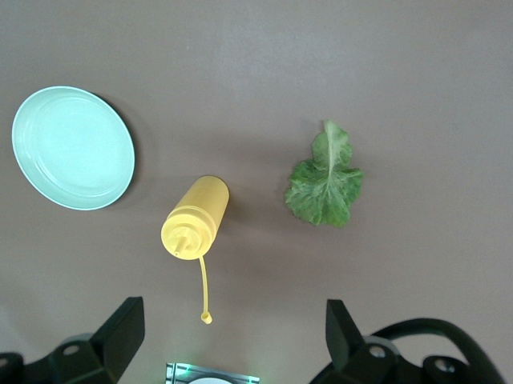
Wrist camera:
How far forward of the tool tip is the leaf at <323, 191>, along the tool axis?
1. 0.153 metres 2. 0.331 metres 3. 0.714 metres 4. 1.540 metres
2.
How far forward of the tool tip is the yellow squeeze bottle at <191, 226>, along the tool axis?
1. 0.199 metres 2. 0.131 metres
1.
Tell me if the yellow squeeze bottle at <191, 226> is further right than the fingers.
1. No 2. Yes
1.
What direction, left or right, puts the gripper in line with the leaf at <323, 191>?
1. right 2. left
1.
